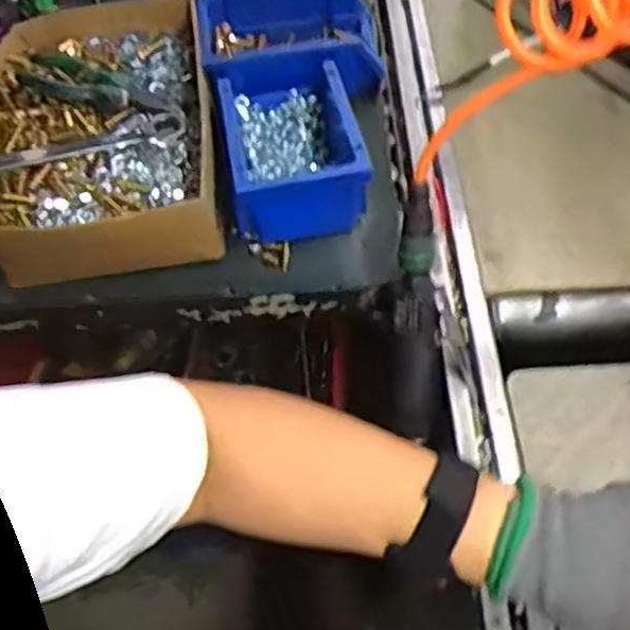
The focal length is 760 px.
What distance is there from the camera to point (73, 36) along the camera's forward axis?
646 mm

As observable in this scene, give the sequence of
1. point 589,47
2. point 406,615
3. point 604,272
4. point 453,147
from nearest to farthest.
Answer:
point 589,47, point 604,272, point 453,147, point 406,615

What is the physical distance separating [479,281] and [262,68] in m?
0.245

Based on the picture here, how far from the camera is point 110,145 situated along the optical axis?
583mm

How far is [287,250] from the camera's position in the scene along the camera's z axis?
58.5cm

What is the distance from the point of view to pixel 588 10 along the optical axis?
446mm

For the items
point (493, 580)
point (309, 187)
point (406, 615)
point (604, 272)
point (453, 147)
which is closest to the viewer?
point (493, 580)

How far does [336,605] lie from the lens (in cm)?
115.1

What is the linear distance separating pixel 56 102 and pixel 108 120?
0.046 meters

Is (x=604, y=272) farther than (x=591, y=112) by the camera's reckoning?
No

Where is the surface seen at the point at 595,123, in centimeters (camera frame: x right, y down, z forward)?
(25.5, -17.4, 69.1)

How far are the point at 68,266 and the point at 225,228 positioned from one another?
0.418 feet

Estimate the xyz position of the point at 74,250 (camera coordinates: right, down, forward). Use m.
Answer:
(-0.174, -0.046, 0.543)

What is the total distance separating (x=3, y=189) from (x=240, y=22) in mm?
261

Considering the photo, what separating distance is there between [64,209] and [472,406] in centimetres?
33.0

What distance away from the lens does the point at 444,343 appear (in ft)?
1.799

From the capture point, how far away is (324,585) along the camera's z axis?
116.3cm

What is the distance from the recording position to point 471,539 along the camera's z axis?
39.0 centimetres

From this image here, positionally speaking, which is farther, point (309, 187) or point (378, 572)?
point (378, 572)

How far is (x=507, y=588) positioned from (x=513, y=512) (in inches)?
1.41

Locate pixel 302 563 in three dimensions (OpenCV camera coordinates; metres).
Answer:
(-0.019, 0.377, 1.179)

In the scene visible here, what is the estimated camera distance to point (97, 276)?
0.571 metres
